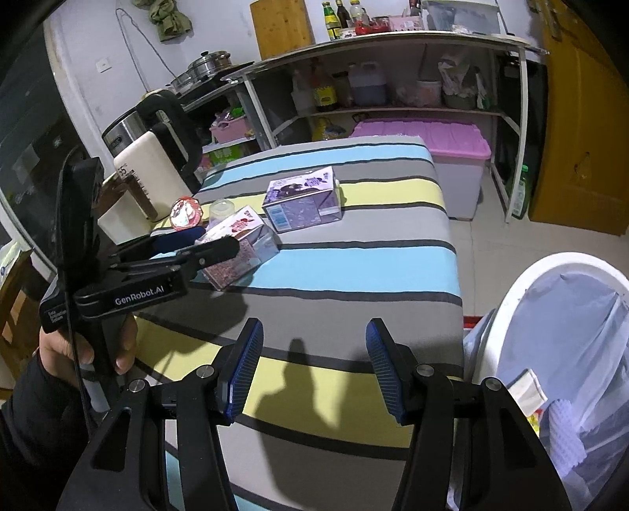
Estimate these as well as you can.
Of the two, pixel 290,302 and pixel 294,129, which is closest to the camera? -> Pixel 290,302.
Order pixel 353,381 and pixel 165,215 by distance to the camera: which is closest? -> Pixel 353,381.
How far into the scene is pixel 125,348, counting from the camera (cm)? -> 14.1 cm.
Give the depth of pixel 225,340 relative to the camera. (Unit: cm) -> 17.7 cm.
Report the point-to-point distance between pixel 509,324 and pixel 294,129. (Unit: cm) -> 123.0 cm.
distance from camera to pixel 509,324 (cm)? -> 11.4 cm.
